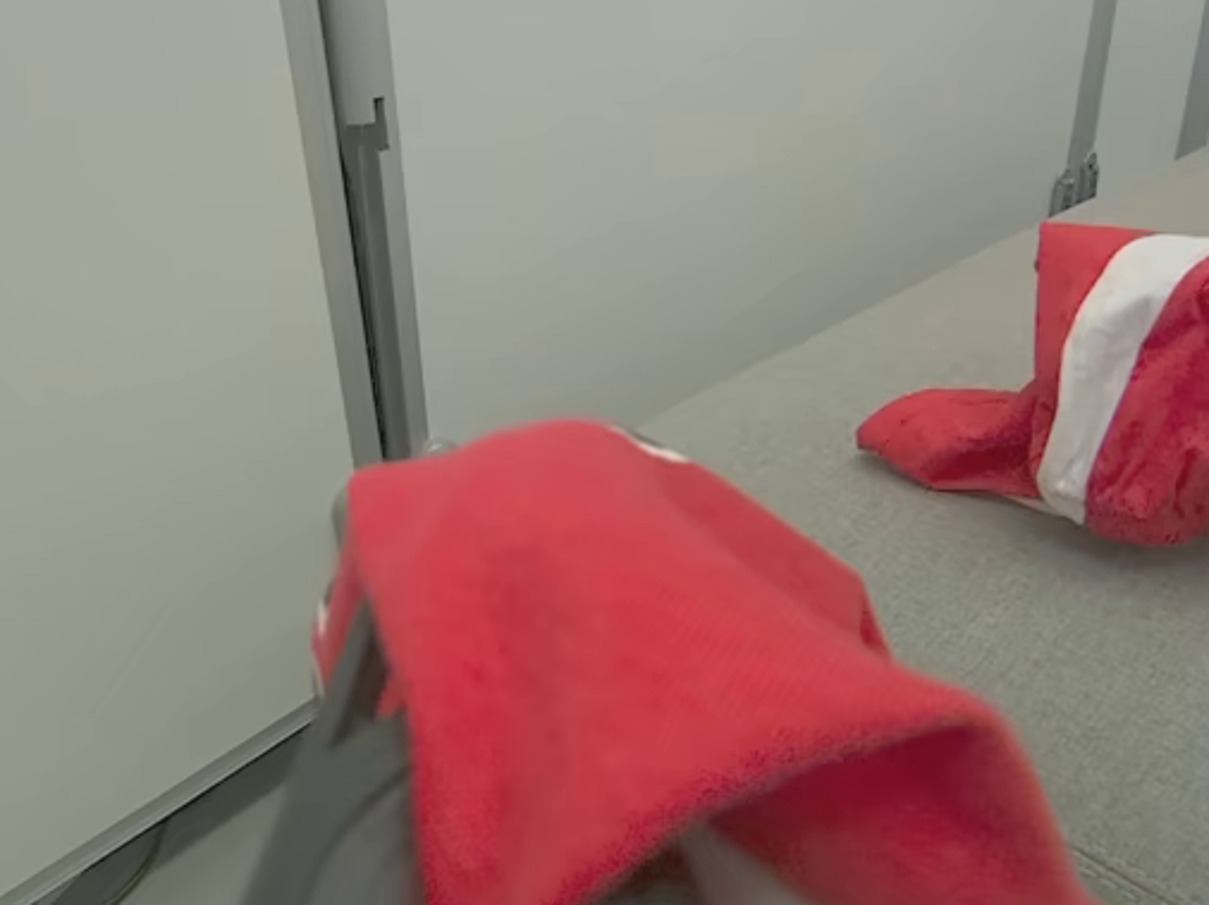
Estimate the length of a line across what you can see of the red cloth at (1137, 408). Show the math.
True span ≈ 12.1 cm
Endpoints: (1106, 533), (1180, 239)
Span in the image = √((1180 - 1106)² + (533 - 239)²) = 303 px
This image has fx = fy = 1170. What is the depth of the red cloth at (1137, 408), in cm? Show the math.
Distance = focal length × true span / span in the image = 1170 × 12.1 / 303 = 46.7 cm
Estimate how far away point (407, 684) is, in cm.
8.0
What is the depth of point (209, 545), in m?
0.79
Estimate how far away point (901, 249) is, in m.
1.27
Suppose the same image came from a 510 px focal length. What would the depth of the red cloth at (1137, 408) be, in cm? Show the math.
Distance = focal length × true span / span in the image = 510 × 12.1 / 303 = 20.4 cm
